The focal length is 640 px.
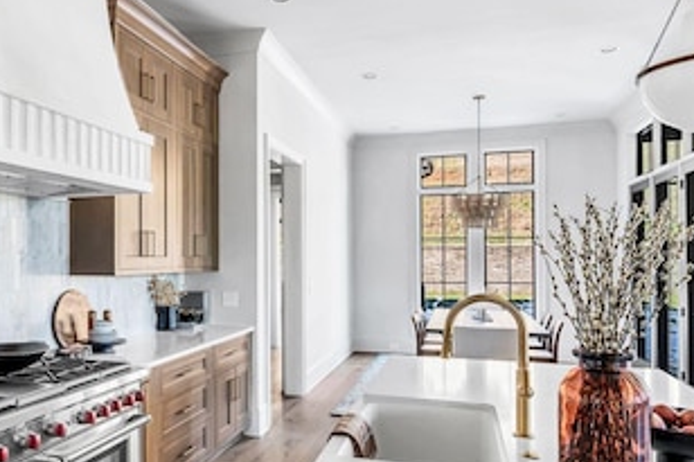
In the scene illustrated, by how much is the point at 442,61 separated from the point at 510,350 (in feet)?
8.29

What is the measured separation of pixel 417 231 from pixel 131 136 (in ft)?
21.7

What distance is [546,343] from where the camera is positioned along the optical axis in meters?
6.38

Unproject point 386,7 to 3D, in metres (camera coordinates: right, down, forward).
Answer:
(0.22, -1.50, 4.59)

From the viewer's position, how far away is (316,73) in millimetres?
6081

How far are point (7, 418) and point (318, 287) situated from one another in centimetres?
503

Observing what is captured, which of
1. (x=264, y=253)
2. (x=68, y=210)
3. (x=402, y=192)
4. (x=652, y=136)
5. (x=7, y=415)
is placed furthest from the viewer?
(x=402, y=192)

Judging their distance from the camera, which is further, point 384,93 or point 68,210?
point 384,93

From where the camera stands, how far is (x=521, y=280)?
8987 millimetres

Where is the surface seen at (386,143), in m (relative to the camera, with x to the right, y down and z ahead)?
(0.46, -1.20, 9.34)

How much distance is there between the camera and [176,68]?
417 centimetres

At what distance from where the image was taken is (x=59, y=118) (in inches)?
92.7

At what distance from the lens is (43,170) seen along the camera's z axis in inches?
88.6

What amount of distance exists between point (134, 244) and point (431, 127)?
5876 mm

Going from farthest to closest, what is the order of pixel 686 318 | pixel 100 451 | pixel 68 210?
1. pixel 686 318
2. pixel 68 210
3. pixel 100 451

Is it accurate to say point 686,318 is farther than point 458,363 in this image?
Yes

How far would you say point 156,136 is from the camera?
12.7 feet

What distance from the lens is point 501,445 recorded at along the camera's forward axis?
70.6 inches

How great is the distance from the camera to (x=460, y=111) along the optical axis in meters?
7.92

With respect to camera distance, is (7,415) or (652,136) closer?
(7,415)

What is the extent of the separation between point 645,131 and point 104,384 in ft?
22.7

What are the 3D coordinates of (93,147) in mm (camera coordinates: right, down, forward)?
(-1072, -352, 2573)

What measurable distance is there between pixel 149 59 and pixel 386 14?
1.77 meters
